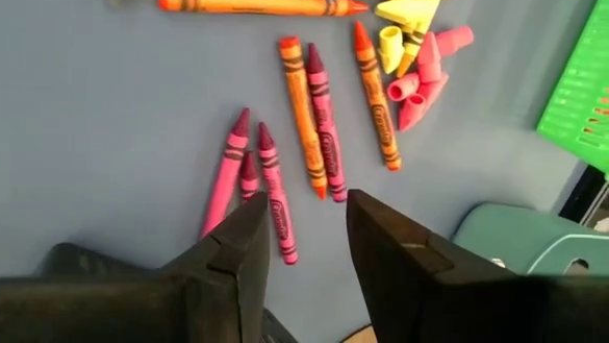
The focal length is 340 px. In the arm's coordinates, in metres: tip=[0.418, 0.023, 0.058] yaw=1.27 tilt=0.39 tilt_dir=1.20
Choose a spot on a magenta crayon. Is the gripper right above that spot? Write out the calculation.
Magenta crayon: at (268, 151)
Where the gripper would land: (247, 148)
Offset right in the picture ≈ 0.010 m
Offset up in the picture ≈ -0.001 m
Picture right, in the arm's axes = (cos(yaw), sin(yaw)) = (cos(1.27), sin(1.27)) = (0.296, 0.955)
Picture up, in the arm's axes = (-sin(yaw), cos(yaw)) = (-0.955, 0.296)
Move = offset right * picture right + offset up * picture up = 0.010 * (0.296, 0.955) + (-0.001) * (-0.955, 0.296) = (0.004, 0.009) m
New position = tip + move = (0.418, 0.023) + (0.004, 0.009) = (0.422, 0.032) m
Length of the move = sqrt(0.004^2 + 0.009^2) = 0.010 m
Lined up (within 0.02 m)? 0.010 < 0.02, so yes
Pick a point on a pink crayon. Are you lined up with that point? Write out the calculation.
Pink crayon: at (319, 78)
Where the gripper would land: (247, 148)
Offset right in the picture ≈ 0.034 m
Offset up in the picture ≈ 0.032 m
Picture right, in the arm's axes = (cos(yaw), sin(yaw)) = (cos(1.27), sin(1.27)) = (0.296, 0.955)
Picture up, in the arm's axes = (-sin(yaw), cos(yaw)) = (-0.955, 0.296)
Move = offset right * picture right + offset up * picture up = 0.034 * (0.296, 0.955) + 0.032 * (-0.955, 0.296) = (-0.020, 0.042) m
New position = tip + move = (0.418, 0.023) + (-0.020, 0.042) = (0.398, 0.065) m
Length of the move = sqrt((-0.020)^2 + 0.042^2) = 0.047 m
Lined up (within 0.02 m)? 0.047 >= 0.02, so no
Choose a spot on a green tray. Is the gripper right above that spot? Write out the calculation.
Green tray: at (573, 124)
Where the gripper would land: (247, 148)
Offset right in the picture ≈ 0.237 m
Offset up in the picture ≈ -0.010 m, after correcting for the viewing angle (in raw pixels, the point is above the landing spot)
Picture right, in the arm's axes = (cos(yaw), sin(yaw)) = (cos(1.27), sin(1.27)) = (0.296, 0.955)
Picture up, in the arm's axes = (-sin(yaw), cos(yaw)) = (-0.955, 0.296)
Move = offset right * picture right + offset up * picture up = 0.237 * (0.296, 0.955) + (-0.010) * (-0.955, 0.296) = (0.080, 0.223) m
New position = tip + move = (0.418, 0.023) + (0.080, 0.223) = (0.498, 0.246) m
Length of the move = sqrt(0.080^2 + 0.223^2) = 0.237 m
Lined up (within 0.02 m)? 0.237 >= 0.02, so no
